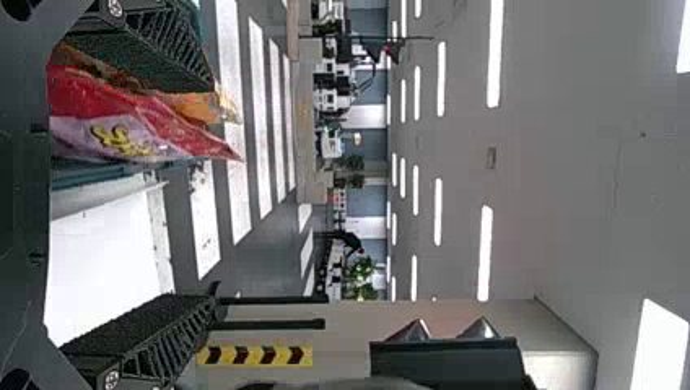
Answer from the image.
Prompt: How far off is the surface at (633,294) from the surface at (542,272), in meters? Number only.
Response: 0.962

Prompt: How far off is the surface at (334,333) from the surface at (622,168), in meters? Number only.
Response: 2.186

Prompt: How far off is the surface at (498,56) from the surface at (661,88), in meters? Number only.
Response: 2.189

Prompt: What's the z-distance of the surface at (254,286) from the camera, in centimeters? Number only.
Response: 382.9

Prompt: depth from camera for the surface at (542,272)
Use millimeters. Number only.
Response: 2968

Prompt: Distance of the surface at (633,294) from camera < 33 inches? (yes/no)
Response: No

